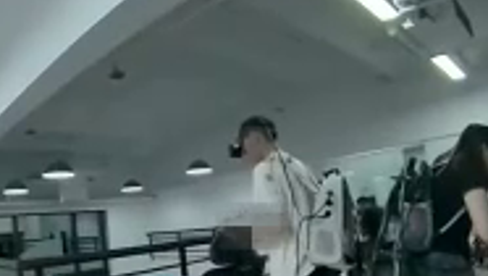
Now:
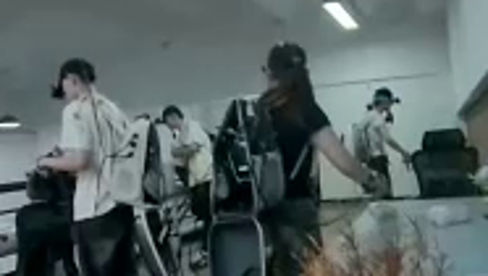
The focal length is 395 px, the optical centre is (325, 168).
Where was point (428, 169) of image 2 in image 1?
out of view
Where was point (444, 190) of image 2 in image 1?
out of view
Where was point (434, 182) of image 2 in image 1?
out of view
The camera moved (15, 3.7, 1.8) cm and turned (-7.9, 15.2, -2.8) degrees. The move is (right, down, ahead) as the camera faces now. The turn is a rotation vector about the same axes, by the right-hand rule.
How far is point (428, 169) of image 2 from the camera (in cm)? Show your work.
Match in image 1: out of view, so can't triangulate
Depth by eye ≈ 318.2 cm
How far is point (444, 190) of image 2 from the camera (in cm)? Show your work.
Match in image 1: out of view, so can't triangulate
Depth by eye ≈ 314.4 cm
